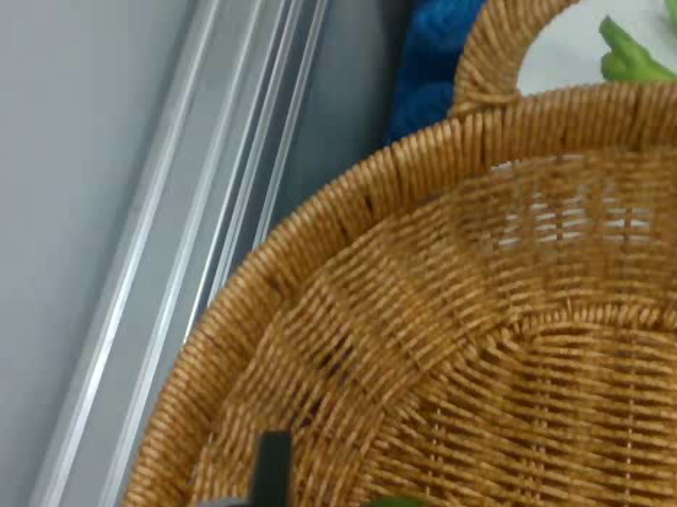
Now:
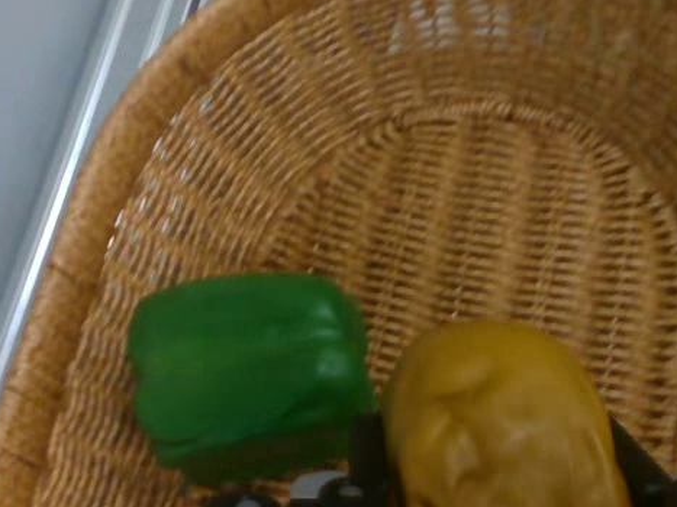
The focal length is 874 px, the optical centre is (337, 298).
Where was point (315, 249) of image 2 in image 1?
[426, 495]
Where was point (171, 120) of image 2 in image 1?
[255, 348]
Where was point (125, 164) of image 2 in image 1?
[202, 408]
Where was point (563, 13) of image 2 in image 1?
out of view
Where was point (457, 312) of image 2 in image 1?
out of view
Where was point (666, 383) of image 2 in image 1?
out of view
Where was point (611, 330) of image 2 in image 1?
out of view
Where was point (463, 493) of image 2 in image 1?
out of view
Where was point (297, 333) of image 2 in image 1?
out of view
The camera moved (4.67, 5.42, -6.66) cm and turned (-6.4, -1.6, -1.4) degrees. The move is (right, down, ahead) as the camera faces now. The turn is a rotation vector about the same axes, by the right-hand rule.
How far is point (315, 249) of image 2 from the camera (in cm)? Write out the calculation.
In image 1: (426, 495)
Lens distortion: small
With the camera's turn undone = (426, 495) rotated by (6.4, 1.6, 1.4) degrees = (445, 397)
Shift in y = 397 - 249 = 148 px
Pixels from centre = 397 - 298 = 99 px
Depth = (focal length * move down - pixels from centre * move ahead) / shift = (874 * 5.42 - 99 * (-6.66)) / 148 = (4737.08 - (-659.34)) / 148 = 5396.42 / 148 = 36.5 cm
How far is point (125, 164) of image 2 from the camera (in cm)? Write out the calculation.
In image 1: (202, 408)
Lens distortion: small
With the camera's turn undone = (202, 408) rotated by (6.4, 1.6, 1.4) degrees = (226, 307)
Shift in y = 307 - 164 = 143 px
Pixels from centre = 307 - 298 = 9 px
Depth = (focal length * move down - pixels from centre * move ahead) / shift = (874 * 5.42 - 9 * (-6.66)) / 143 = (4737.08 - (-59.94)) / 143 = 4797.02 / 143 = 33.5 cm
